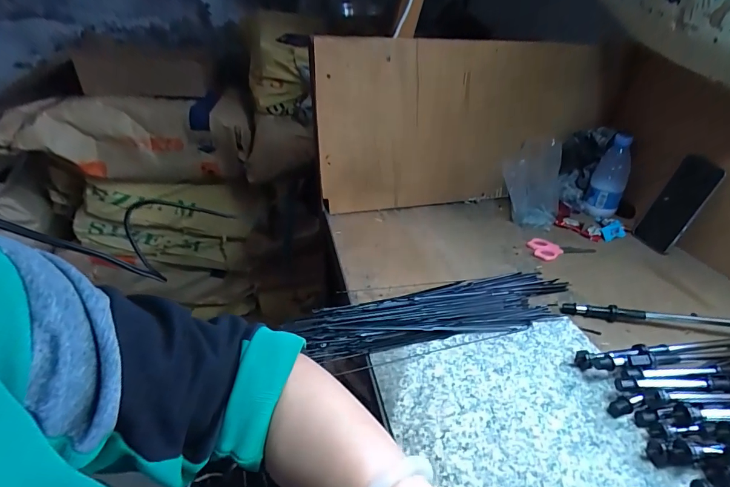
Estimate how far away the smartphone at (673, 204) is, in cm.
65.9
